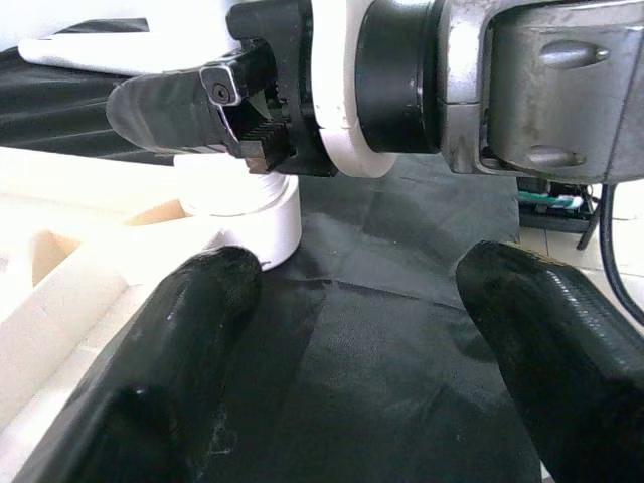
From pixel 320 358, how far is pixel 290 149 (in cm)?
8.5

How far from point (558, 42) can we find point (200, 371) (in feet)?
0.27

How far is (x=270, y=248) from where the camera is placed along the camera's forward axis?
19.1cm

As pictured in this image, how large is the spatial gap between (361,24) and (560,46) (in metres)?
0.05

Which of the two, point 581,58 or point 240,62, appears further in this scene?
point 240,62

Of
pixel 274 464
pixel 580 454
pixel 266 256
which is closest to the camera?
pixel 580 454

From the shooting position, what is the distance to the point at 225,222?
176mm

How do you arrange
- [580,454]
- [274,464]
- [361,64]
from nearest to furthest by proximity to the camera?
1. [580,454]
2. [361,64]
3. [274,464]

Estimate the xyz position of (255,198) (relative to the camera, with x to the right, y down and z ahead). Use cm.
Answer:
(-3.0, -1.8, 17.0)

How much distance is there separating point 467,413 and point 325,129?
4.12 inches

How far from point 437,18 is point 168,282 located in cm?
7.8

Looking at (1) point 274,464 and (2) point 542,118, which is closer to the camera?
(2) point 542,118

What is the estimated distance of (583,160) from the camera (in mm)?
77

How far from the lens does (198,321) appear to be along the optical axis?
67 millimetres

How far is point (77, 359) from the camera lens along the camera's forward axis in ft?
0.55

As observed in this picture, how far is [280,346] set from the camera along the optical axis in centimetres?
16.6

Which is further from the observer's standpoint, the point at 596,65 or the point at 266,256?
the point at 266,256

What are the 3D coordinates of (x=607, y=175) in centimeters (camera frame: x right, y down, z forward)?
(5.3, -1.3, 7.7)

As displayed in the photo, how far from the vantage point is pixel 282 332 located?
0.17m

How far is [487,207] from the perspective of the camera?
0.723 feet

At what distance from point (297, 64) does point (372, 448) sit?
0.12 metres

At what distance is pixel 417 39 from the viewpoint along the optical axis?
8.9 centimetres

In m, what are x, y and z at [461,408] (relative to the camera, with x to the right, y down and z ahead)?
(0.046, 0.057, 0.139)
